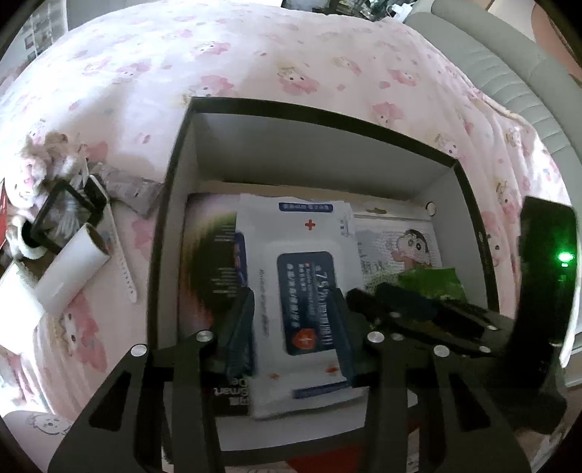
1. Where along the depth axis is the cartoon-character packet at (400,247), counting from the camera? In mm, please.
221
2. Using depth, how far is the grey sachet at (135,188) from the pale strap at (119,254)? In mm, please.
70
3. What is the depth value of the pale strap at (119,254)? In mm, please.
173
